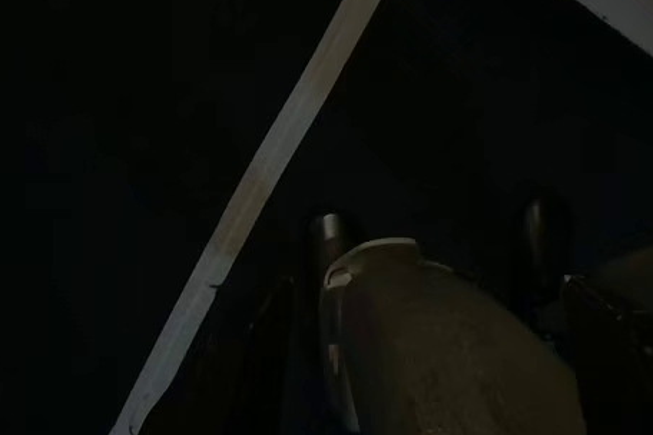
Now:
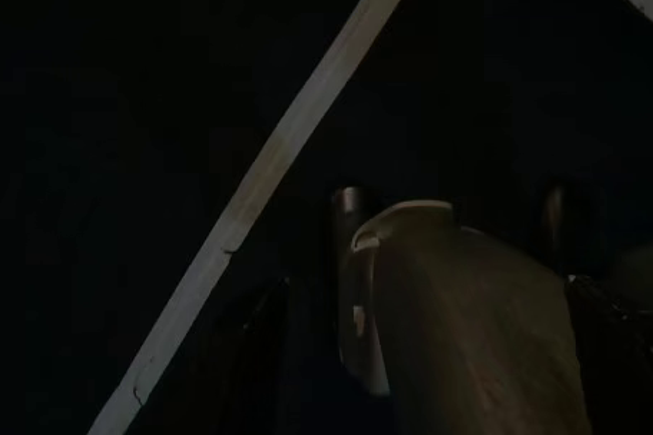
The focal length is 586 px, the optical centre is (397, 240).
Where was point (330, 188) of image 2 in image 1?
[309, 216]
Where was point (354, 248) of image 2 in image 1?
[327, 284]
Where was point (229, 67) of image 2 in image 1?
[203, 105]
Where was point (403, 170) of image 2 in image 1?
[381, 193]
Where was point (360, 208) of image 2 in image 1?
[341, 234]
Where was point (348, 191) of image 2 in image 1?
[328, 218]
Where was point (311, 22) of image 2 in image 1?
[280, 54]
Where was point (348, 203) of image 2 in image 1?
[329, 230]
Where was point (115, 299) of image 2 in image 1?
[105, 340]
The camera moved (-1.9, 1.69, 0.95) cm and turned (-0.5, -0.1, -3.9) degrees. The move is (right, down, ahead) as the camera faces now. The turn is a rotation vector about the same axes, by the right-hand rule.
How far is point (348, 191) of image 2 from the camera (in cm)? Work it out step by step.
Match in image 1: (328, 218)
Lens distortion: small
Without the rotation = (328, 218) rotated by (0.5, 0.1, 3.9) degrees = (331, 208)
Parallax in x = 331 - 348 = -17 px
Pixels from centre = 331 - 397 = -66 px
Depth = (focal length · move right - pixels from centre · move ahead) / parallax = (586 · (-1.9) - (-66) · 0.95) / (-17) = (-1113.4 - (-62.7)) / (-17) = -1050.7 / (-17) = 61.8 cm
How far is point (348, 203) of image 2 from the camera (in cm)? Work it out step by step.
Match in image 1: (329, 230)
Lens distortion: small
Without the rotation = (329, 230) rotated by (0.5, 0.1, 3.9) degrees = (331, 220)
Parallax in x = 331 - 348 = -17 px
Pixels from centre = 331 - 397 = -66 px
Depth = (focal length · move right - pixels from centre · move ahead) / parallax = (586 · (-1.9) - (-66) · 0.95) / (-17) = (-1113.4 - (-62.7)) / (-17) = -1050.7 / (-17) = 61.8 cm
